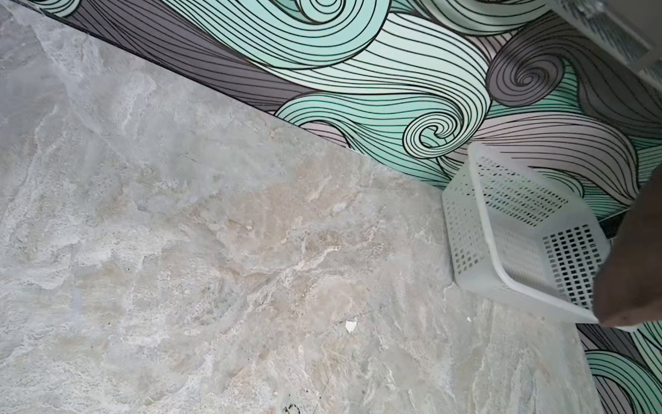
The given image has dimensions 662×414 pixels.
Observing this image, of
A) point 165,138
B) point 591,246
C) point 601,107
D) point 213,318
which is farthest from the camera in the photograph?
point 591,246

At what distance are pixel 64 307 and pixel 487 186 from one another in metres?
0.744

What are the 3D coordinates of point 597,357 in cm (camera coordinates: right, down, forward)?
(54.9, 29.9, 82.6)

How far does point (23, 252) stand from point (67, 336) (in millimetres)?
94

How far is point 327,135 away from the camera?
0.674 m

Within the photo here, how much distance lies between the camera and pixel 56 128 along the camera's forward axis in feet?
1.244

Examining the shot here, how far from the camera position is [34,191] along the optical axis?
0.335 m

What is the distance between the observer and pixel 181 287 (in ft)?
1.246

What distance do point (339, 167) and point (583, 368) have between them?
59.8 cm

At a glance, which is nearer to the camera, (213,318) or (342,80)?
(213,318)

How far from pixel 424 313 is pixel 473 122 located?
0.325 meters

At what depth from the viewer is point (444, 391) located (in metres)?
0.530

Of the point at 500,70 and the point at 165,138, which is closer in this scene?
the point at 165,138

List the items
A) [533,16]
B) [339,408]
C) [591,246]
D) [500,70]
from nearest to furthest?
[339,408], [533,16], [500,70], [591,246]

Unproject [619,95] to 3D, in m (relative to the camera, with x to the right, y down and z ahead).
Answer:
(0.432, -0.157, 0.639)

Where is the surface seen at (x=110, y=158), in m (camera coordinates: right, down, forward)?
(-0.276, -0.057, 0.401)

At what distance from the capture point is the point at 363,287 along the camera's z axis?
535mm

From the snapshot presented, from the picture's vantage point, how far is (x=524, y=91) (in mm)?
631

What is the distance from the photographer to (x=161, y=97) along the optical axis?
1.594 feet

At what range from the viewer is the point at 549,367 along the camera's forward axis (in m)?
0.693

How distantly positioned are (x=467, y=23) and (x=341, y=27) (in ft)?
0.563

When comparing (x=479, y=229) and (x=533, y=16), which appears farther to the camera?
(x=479, y=229)

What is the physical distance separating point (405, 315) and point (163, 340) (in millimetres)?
359
